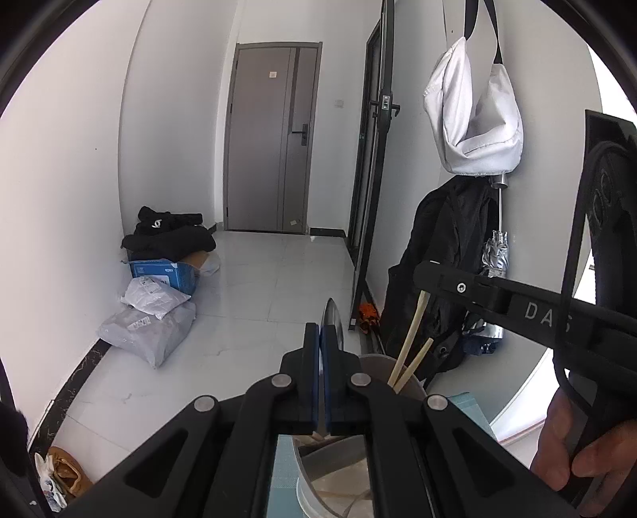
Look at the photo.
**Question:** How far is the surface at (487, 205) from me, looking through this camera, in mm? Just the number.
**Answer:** 362

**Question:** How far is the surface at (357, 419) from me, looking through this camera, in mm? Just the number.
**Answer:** 66

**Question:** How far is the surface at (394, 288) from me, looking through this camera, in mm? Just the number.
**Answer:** 635

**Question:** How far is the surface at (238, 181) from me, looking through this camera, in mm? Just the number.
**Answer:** 2220

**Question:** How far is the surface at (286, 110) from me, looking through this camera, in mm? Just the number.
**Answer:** 1925

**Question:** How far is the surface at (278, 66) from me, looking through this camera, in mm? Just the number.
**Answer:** 1705

